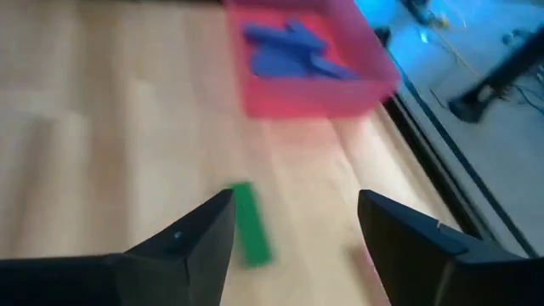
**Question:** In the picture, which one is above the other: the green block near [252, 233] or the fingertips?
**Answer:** the fingertips

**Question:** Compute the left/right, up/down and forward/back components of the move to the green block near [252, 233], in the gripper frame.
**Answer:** 3.2 centimetres left, 8.9 centimetres down and 9.8 centimetres forward

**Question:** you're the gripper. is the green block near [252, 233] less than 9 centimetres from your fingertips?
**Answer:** no

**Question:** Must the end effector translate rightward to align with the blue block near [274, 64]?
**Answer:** no

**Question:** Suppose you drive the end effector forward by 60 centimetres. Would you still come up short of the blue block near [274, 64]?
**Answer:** no

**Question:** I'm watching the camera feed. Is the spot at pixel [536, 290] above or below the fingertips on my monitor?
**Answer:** below

